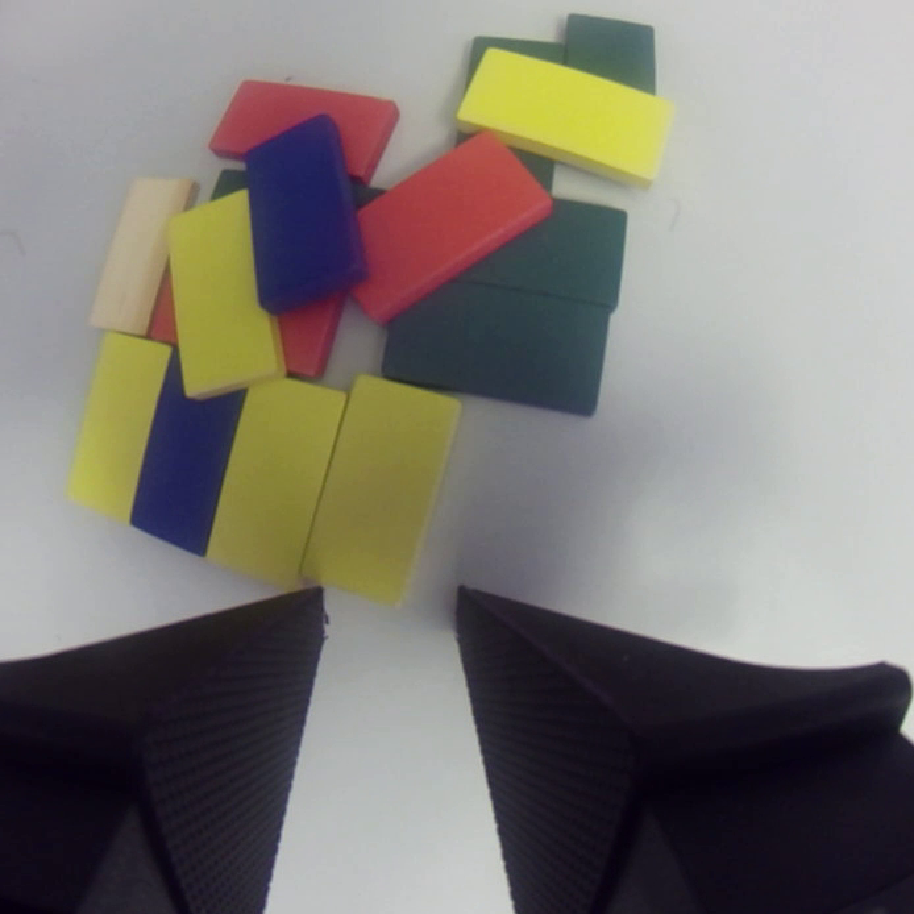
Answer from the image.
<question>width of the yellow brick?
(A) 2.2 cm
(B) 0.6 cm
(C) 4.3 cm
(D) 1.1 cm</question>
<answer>A</answer>
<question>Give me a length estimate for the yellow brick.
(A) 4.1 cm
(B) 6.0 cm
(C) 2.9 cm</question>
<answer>A</answer>
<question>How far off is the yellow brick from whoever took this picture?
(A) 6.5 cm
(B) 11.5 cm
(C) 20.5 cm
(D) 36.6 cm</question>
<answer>B</answer>
